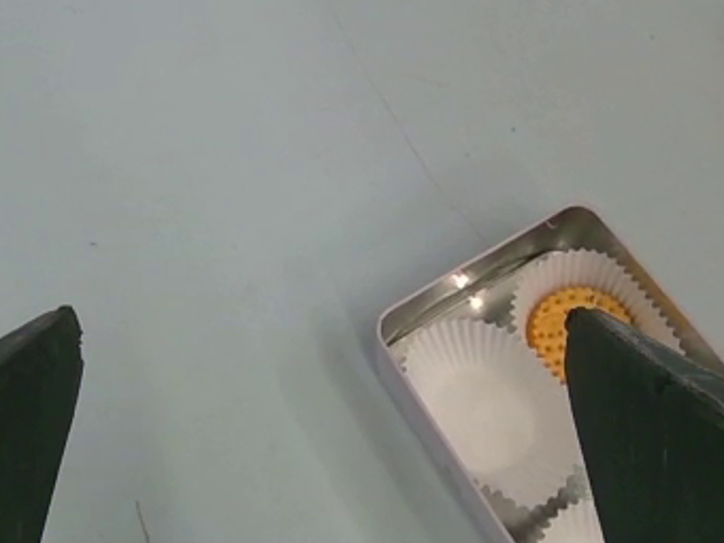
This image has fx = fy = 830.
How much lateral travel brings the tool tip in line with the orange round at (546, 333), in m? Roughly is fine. Right 0.10 m.
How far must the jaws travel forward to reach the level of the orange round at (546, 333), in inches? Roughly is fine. 5 in.
